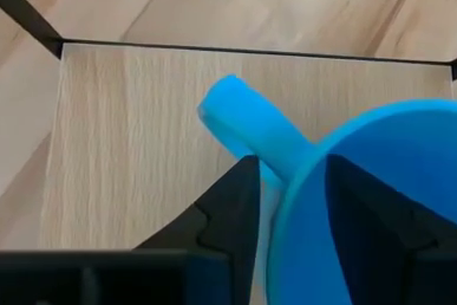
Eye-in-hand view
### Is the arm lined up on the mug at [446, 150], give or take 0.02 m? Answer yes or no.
no

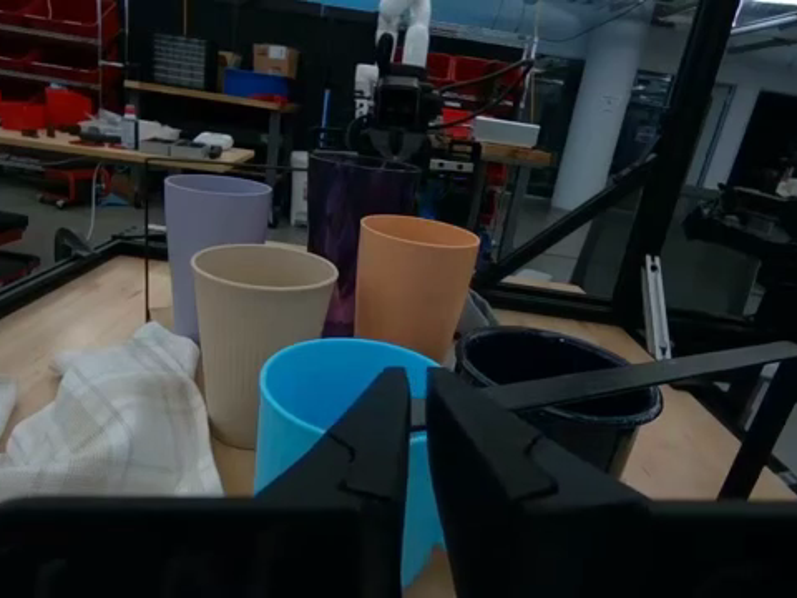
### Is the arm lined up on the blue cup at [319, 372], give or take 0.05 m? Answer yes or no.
no

